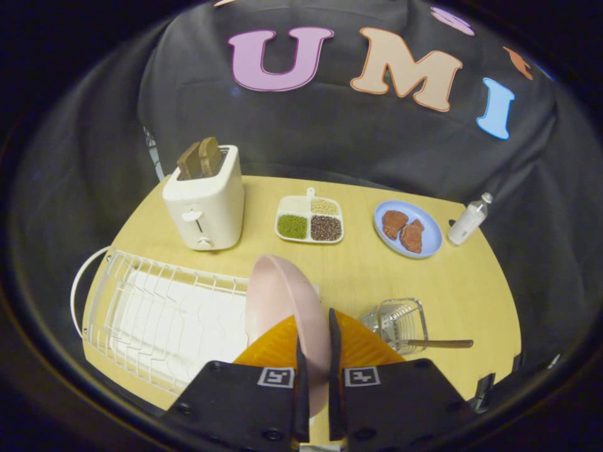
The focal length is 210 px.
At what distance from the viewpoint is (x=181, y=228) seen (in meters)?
0.352

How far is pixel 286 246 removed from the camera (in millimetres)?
435

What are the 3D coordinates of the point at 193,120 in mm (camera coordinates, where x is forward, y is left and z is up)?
(567, 400, 435)

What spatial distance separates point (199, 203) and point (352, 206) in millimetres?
391

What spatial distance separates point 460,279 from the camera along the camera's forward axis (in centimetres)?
38.1

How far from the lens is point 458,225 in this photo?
433mm

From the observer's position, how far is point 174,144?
2.054 ft

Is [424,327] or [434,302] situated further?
[434,302]

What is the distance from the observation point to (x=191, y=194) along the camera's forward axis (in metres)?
0.305

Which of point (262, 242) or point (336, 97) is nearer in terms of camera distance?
point (262, 242)

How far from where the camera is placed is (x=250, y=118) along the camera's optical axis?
589 mm

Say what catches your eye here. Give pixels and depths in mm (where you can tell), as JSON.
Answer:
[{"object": "wooden table", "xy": [467, 282], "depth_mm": 373}, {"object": "white wire dish rack", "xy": [166, 314]}, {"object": "pale pink plate", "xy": [282, 301]}, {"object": "small white bottle", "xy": [467, 220], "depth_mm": 406}, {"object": "white toaster", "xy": [206, 204], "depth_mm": 319}, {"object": "wooden handle", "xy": [439, 343], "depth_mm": 180}]

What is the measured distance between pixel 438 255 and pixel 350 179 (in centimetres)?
45.0

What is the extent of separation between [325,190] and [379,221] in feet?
0.634

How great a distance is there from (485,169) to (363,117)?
52.5 cm

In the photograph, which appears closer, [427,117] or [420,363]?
[420,363]

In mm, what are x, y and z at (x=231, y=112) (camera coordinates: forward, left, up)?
(564, 247, 441)

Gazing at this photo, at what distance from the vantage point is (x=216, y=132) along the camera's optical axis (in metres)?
0.624
